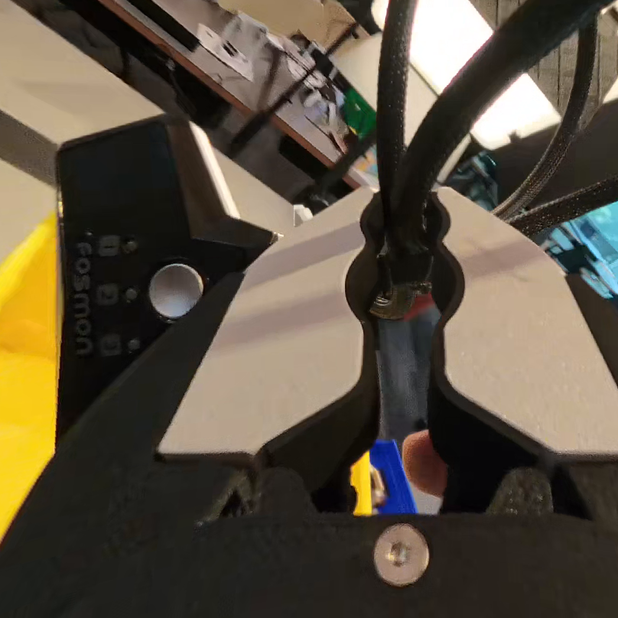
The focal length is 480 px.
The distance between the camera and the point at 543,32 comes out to 5.8 centimetres.
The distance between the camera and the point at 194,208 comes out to 13.2 centimetres.
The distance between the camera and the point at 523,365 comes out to 7.3 centimetres.
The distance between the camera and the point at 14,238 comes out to 35.8 centimetres.
